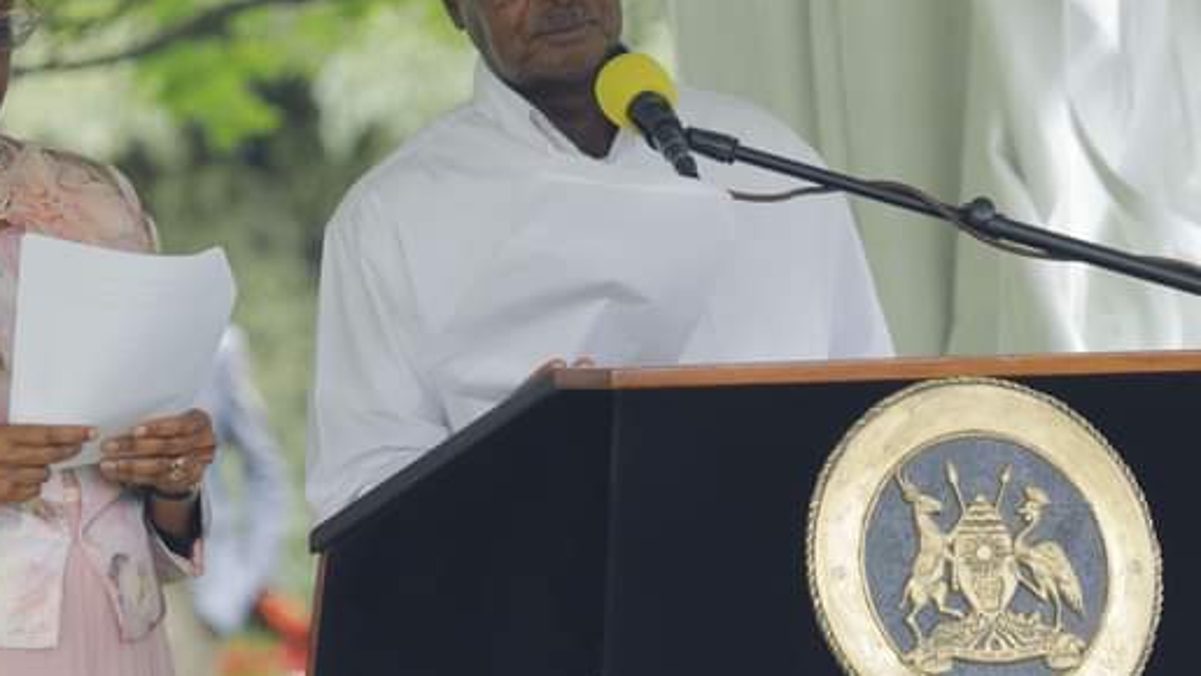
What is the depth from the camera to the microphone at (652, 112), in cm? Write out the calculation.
Opposite edges: (593, 85), (697, 164)
Real size across the line of sight ~ 13.5 cm
Size in pixels = sqrt((697 - 593)**2 + (164 - 85)**2) = 131 px
Focal length ~ 6170 px
Depth = focal length * real size / size in pixels = 6170 * 13.5 / 131 = 635.8 cm
